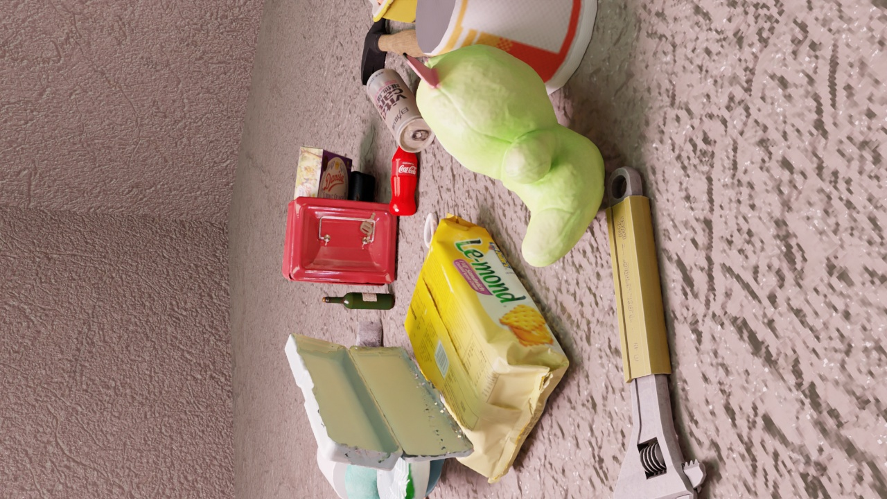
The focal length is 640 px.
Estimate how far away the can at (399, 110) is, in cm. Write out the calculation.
Edge pixels: (376, 71), (423, 150)
Real span ≈ 12.5 cm
Span in pixels = √((423 − 376)² + (150 − 71)²) = 92 px
Distance = focal length × real span ÷ span in pixels = 640 × 12.5 ÷ 92 = 87.0 cm
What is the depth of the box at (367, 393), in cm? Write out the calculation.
Edge pixels: (288, 336), (472, 450)
Real span ≈ 20.2 cm
Span in pixels = √((472 − 288)² + (450 − 336)²) = 216 px
Distance = focal length × real span ÷ span in pixels = 640 × 20.2 ÷ 216 = 59.9 cm
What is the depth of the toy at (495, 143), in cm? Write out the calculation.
Edge pixels: (413, 60), (558, 259)
Real span ≈ 19.7 cm
Span in pixels = √((558 − 413)² + (259 − 60)²) = 246 px
Distance = focal length × real span ÷ span in pixels = 640 × 19.7 ÷ 246 = 51.3 cm
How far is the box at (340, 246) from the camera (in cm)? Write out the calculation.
Edge pixels: (284, 240), (396, 240)
Real span ≈ 16.8 cm
Span in pixels = 396 − 284 = 112 px
Distance = focal length × real span ÷ span in pixels = 640 × 16.8 ÷ 112 = 96.0 cm
